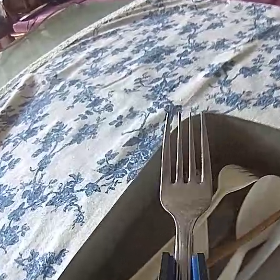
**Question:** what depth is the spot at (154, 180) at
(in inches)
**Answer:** Around 8.3 inches

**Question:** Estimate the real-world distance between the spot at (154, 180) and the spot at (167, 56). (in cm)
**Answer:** Around 27.0 centimetres

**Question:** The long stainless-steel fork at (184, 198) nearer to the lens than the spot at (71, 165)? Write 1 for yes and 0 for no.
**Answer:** 1

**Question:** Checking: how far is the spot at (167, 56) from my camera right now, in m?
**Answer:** Around 0.431 metres

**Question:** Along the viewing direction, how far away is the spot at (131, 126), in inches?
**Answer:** Around 12.8 inches

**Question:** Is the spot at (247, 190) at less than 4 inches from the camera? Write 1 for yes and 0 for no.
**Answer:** 0

